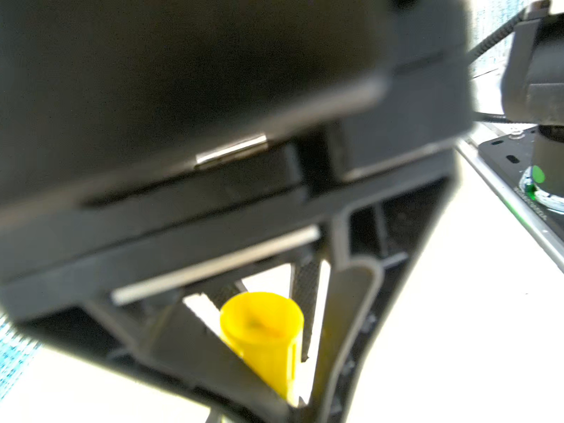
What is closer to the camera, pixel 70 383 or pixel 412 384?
pixel 412 384

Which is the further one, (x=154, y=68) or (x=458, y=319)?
(x=458, y=319)

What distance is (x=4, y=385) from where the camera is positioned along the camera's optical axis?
0.318m

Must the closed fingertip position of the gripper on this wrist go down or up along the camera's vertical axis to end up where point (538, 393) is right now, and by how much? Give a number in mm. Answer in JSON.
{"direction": "down", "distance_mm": 50}

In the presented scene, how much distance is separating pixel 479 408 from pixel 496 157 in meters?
0.227

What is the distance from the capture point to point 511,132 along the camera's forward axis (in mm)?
286

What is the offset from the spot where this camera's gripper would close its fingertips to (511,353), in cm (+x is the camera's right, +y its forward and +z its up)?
(15.7, 7.6, -3.7)

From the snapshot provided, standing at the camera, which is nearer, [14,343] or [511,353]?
[511,353]

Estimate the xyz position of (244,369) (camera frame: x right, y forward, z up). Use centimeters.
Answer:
(-1.0, 6.1, -3.8)

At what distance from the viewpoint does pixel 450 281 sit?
203 mm

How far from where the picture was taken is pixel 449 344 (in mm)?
182

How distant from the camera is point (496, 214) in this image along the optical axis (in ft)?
0.729

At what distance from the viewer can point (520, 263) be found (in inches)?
7.72

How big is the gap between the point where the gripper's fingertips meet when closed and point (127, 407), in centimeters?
24.2

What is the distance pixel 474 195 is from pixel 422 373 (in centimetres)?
15.9

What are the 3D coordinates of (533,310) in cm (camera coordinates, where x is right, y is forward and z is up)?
(16.8, 17.9, -6.2)

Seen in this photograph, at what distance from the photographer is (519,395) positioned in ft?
0.520

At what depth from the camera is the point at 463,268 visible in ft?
0.675

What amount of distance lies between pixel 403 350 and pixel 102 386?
1.036 feet

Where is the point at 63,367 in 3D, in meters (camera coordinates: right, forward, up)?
(-0.294, 0.297, -0.197)

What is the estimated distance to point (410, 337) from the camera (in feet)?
0.624

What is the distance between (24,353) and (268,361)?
0.524 m

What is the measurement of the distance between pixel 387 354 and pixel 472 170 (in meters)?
0.194

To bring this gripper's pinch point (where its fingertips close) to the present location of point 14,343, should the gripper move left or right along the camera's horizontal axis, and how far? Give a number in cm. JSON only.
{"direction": "left", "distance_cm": 45.1}

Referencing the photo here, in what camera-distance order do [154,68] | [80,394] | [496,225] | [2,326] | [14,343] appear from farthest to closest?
[2,326] > [14,343] > [80,394] > [496,225] > [154,68]

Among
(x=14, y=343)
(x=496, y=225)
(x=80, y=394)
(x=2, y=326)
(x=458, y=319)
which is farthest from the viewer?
(x=2, y=326)

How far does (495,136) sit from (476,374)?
24.4cm
